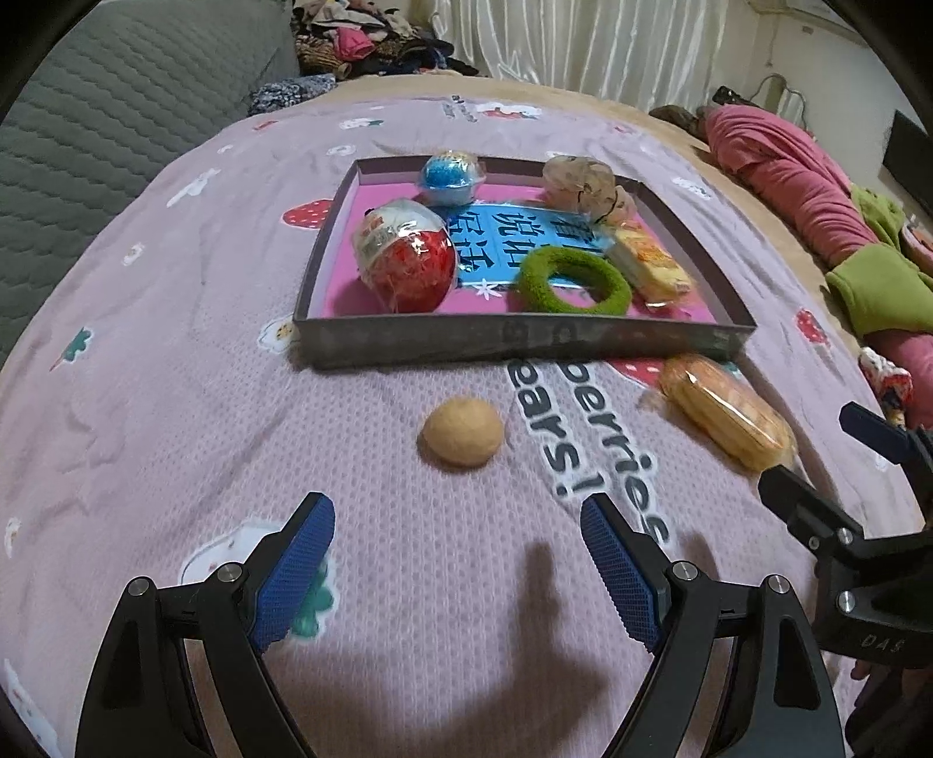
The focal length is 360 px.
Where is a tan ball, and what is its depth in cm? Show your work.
Position in the image: (465, 432)
Endpoints: (438, 457), (491, 404)
Span in the image = √((491 - 438)² + (457 - 404)²) = 75 px
Actual span ≈ 3.2 cm
Distance from the camera = focal length · actual span / span in the image = 360 · 3.2 / 75 = 15.4 cm
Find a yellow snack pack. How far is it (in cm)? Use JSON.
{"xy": [636, 253], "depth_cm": 22.4}
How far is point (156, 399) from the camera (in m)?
0.157
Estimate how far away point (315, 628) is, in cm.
10.9
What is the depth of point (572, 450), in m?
0.165
